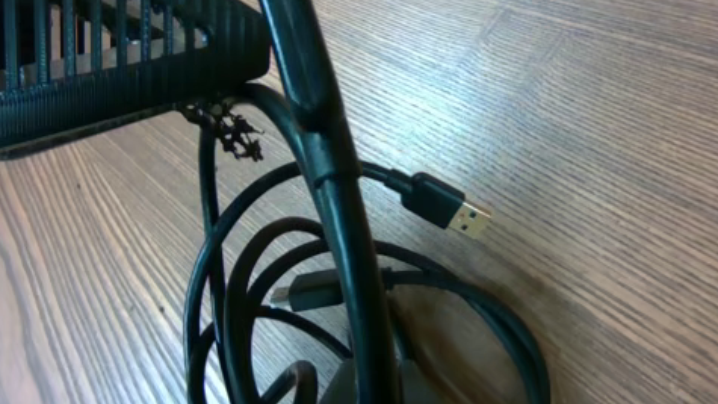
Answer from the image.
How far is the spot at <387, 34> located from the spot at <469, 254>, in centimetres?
13.6 cm
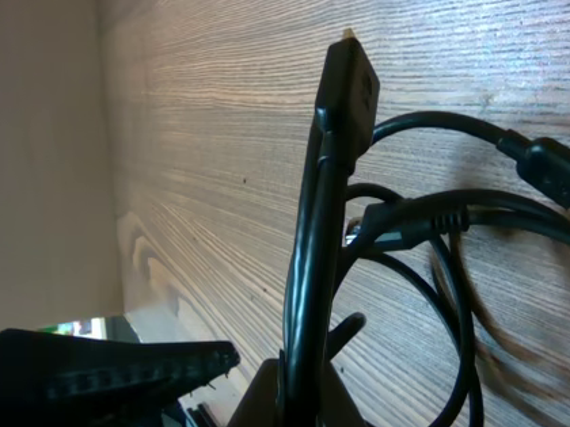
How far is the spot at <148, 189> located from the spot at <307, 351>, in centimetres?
56.1 cm
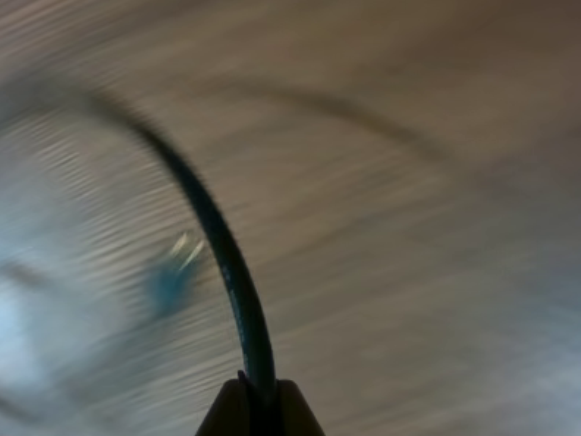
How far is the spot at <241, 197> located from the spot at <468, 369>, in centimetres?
11.0 cm
